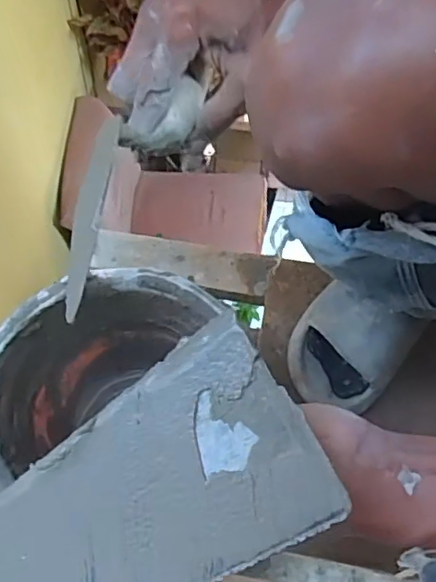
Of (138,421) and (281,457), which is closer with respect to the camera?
(281,457)

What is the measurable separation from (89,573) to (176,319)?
30.3 cm

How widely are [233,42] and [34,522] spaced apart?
32.2 centimetres

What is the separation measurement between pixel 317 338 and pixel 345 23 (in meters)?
0.442

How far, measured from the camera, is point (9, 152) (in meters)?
1.743

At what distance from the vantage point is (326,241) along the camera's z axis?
16.17 inches

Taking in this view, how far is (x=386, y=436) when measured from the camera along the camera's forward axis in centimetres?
31.4

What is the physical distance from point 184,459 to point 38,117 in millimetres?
1662

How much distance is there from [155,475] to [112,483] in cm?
2.7

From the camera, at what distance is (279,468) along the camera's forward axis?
27.4 centimetres

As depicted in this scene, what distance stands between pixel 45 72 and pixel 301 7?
1585mm

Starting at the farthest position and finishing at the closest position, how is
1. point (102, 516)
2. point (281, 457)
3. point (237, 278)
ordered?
point (237, 278) > point (102, 516) > point (281, 457)

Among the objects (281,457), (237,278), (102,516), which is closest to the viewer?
(281,457)

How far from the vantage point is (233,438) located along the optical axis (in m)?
0.288

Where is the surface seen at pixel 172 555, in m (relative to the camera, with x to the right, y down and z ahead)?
(-0.024, 0.134, 0.287)

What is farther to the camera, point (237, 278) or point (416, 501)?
point (237, 278)

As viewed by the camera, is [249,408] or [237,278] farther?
[237,278]

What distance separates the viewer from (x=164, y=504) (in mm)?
295

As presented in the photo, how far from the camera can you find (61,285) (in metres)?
0.552

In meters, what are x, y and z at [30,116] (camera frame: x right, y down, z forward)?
(-0.565, -0.523, 1.728)

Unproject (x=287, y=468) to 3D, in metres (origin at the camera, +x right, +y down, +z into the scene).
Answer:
(0.033, 0.084, 0.272)

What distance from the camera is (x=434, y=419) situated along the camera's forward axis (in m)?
0.661

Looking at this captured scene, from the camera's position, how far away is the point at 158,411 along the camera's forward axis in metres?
0.310
